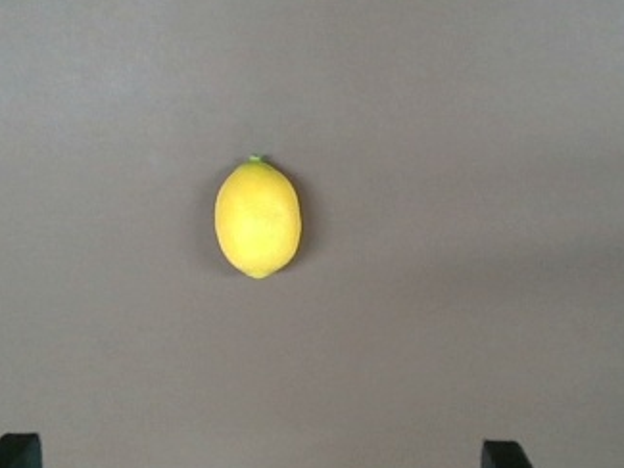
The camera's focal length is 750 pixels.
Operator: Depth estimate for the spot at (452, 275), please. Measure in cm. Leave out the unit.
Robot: 61.0
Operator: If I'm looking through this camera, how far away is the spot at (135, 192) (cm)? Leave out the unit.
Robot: 60.1
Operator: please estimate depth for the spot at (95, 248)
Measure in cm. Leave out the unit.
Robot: 61.0
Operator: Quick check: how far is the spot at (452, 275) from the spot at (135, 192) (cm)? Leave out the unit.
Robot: 26.6
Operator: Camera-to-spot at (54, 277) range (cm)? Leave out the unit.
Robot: 61.5
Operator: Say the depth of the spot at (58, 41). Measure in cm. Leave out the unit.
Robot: 57.9
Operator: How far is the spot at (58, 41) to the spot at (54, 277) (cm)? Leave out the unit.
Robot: 19.2
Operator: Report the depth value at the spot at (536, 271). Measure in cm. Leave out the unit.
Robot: 60.9
